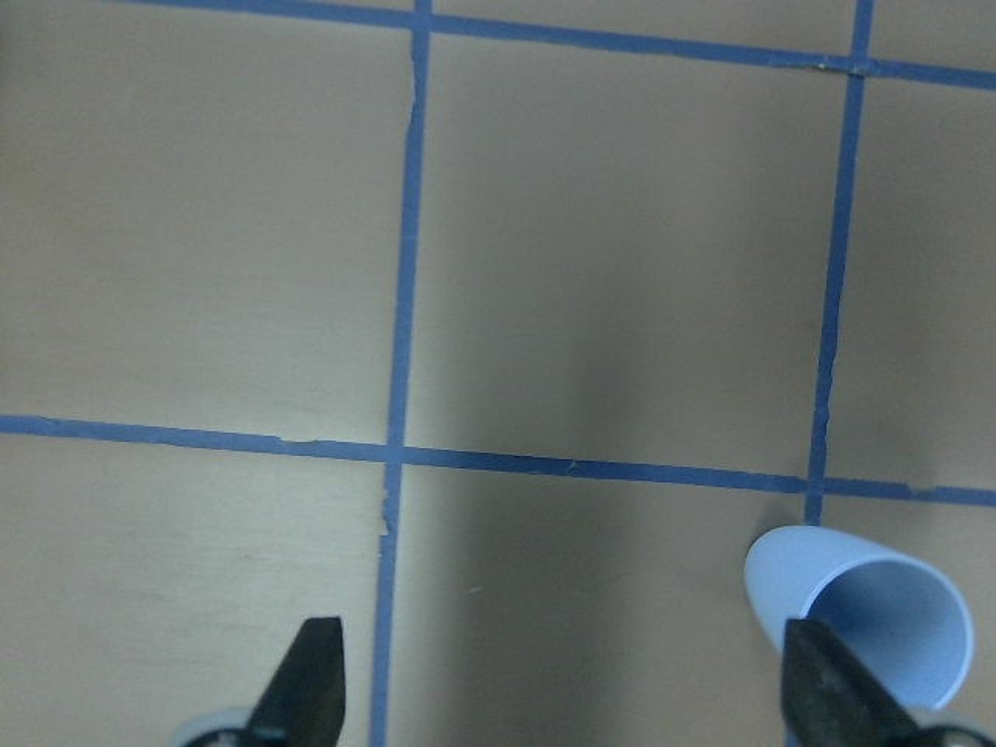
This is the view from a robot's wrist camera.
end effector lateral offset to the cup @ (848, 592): right by 180 mm
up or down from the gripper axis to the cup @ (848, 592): down
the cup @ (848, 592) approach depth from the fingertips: 236 mm
